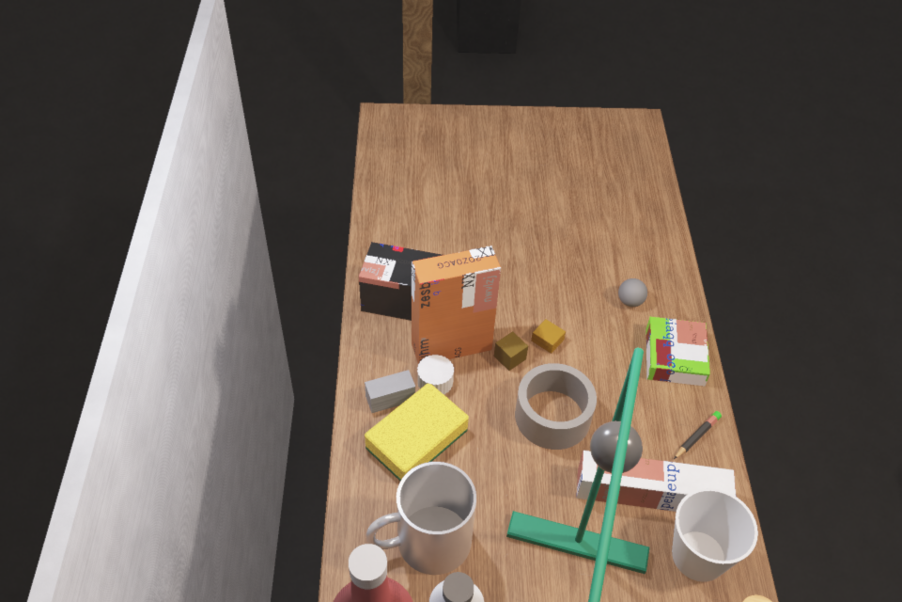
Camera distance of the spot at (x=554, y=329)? 4.0 ft.
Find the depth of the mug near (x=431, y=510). 3.5 ft.
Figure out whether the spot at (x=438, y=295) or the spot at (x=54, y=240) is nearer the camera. The spot at (x=438, y=295).
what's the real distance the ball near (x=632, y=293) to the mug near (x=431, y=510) 1.4 ft.
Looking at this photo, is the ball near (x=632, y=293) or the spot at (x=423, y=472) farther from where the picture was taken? The ball near (x=632, y=293).
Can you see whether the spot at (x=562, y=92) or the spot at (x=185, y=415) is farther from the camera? The spot at (x=562, y=92).
